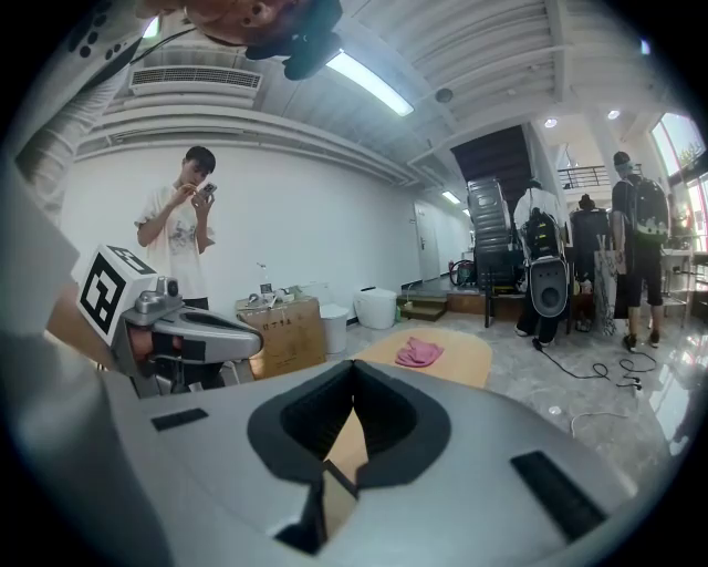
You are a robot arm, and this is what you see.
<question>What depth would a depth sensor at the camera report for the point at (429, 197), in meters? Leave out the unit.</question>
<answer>4.19</answer>
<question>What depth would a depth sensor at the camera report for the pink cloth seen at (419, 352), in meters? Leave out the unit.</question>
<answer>0.60</answer>
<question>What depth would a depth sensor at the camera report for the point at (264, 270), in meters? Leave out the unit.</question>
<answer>1.19</answer>
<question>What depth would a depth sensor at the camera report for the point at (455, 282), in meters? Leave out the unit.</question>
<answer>3.04</answer>
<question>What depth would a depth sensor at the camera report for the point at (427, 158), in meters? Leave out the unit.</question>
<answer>2.47</answer>
